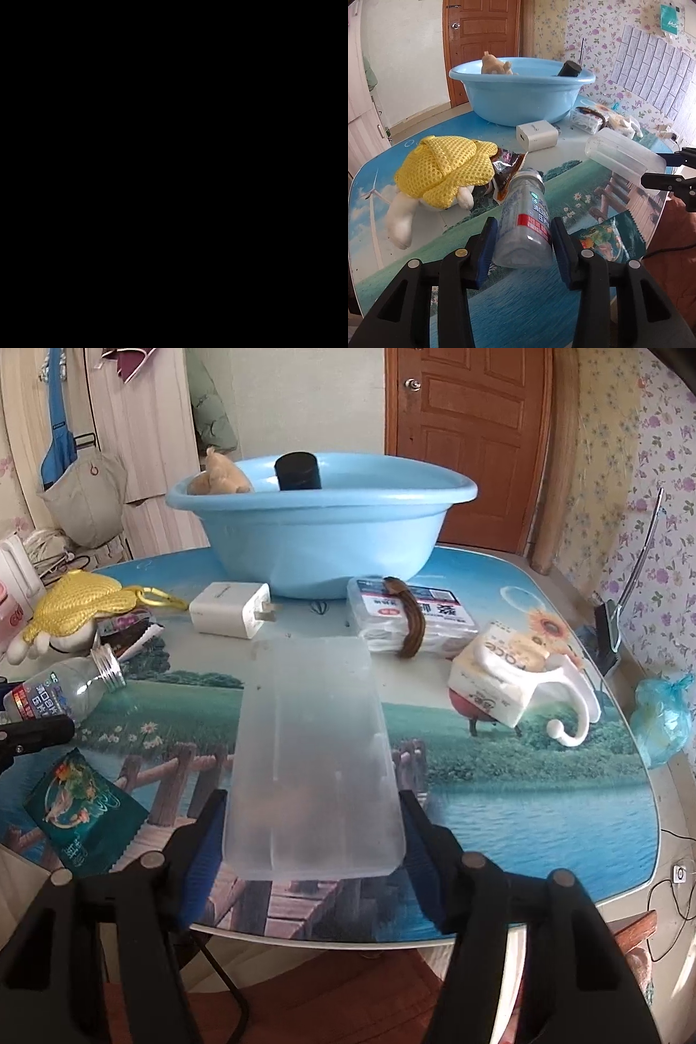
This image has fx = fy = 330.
Depth-wise, which is further back, the table @ column 504, row 803 or the frosted plastic case @ column 312, row 755? table
Give me the direct distance from the table @ column 504, row 803 to the frosted plastic case @ column 312, row 755. [cm] 9.5
Which is farther from the spot the photo was taken from, the spot at pixel column 522, row 484 or the spot at pixel column 298, row 910? spot at pixel column 522, row 484
From the spot at pixel column 298, row 910, how far is the spot at pixel column 319, row 978? [cm] 6.0
how about the spot at pixel column 562, row 613, is it farther than 78 centimeters from the camera Yes
Depth of the spot at pixel column 319, row 978 from the viewer? [cm] 11.7
